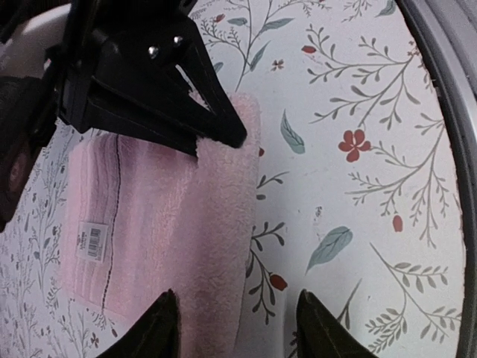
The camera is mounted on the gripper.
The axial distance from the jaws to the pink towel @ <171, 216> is 6.0 centimetres.
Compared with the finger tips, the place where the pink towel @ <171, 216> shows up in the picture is higher.
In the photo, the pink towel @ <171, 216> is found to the left of the gripper.
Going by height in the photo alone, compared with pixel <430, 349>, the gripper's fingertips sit higher.
